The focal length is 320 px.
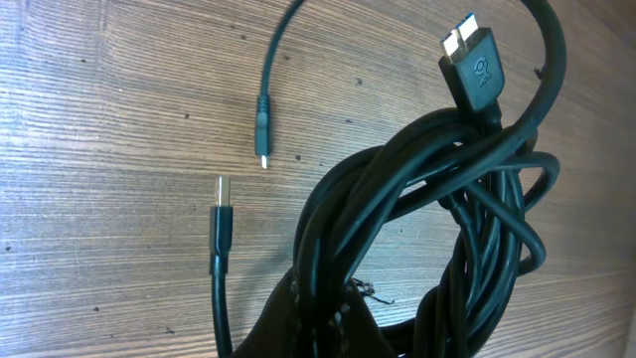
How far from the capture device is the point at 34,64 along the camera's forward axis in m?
0.182

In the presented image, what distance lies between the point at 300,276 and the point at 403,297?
0.293 metres

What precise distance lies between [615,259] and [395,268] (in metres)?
0.514

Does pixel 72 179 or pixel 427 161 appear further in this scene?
pixel 72 179

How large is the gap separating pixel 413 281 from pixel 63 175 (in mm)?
319

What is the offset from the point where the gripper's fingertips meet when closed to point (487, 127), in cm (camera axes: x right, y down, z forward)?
(5.5, -5.0, 0.7)

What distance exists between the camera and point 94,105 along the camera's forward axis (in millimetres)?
198

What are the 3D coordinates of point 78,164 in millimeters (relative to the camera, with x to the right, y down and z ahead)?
(-149, -9, 198)

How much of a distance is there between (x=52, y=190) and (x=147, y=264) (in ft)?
0.242

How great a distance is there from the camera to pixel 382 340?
0.061 metres

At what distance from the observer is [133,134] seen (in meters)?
0.209

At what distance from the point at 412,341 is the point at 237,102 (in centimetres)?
19.0

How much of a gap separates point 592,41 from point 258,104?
48.6 cm

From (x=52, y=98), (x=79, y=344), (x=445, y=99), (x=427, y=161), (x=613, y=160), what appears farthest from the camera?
(x=613, y=160)

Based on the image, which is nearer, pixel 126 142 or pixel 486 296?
pixel 486 296

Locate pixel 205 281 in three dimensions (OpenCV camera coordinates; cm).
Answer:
(-8.6, 7.7, 24.3)

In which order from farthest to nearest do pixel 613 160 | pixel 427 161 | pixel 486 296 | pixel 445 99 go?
pixel 613 160 > pixel 445 99 > pixel 486 296 > pixel 427 161

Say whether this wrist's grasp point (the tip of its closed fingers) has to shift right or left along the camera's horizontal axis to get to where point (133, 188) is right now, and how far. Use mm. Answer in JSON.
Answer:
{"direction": "left", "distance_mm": 122}

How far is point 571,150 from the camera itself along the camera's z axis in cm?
45.5

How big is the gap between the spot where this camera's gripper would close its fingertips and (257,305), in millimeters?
191

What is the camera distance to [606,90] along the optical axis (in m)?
0.476

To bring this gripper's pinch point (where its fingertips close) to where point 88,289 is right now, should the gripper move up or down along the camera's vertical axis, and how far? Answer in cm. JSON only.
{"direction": "down", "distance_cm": 3.9}

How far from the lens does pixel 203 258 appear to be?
0.789 ft

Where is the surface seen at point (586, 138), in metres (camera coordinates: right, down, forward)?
(0.394, -0.061, 0.468)

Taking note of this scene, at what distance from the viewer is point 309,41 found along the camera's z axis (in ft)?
0.839

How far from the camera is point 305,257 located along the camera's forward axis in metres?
0.085

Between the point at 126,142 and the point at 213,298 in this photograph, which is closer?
the point at 126,142
